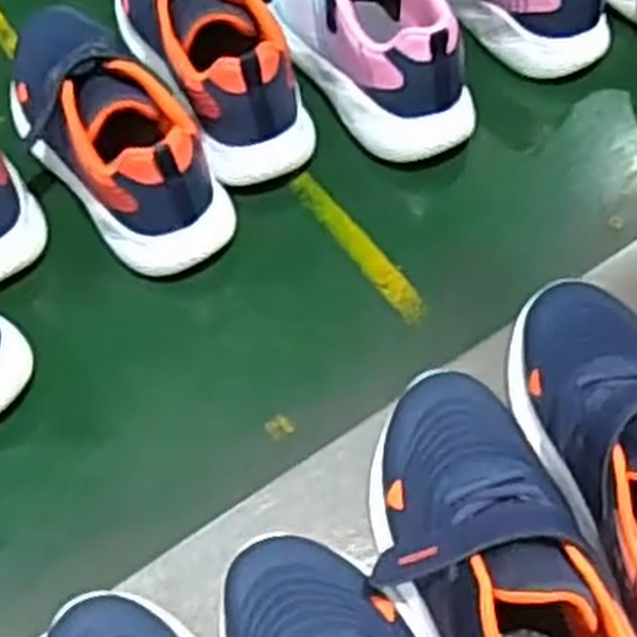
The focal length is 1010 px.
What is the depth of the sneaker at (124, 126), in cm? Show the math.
Edge pixels: (21, 25), (212, 259)
Physical span parallel to the image plane ≈ 20.8 cm
Span in pixels = √((212 - 21)² + (259 - 25)²) = 302 px
Depth = focal length × physical span / span in pixels = 1010 × 20.8 / 302 = 69.6 cm
